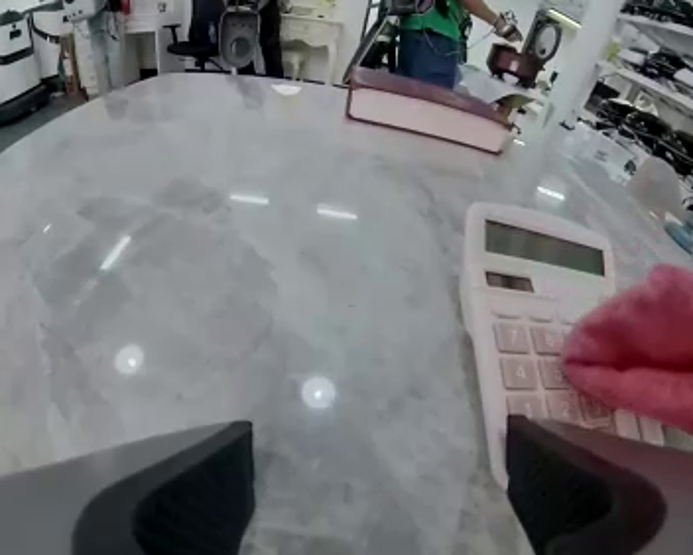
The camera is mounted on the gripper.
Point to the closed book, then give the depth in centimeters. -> column 426, row 111, 34.0 cm
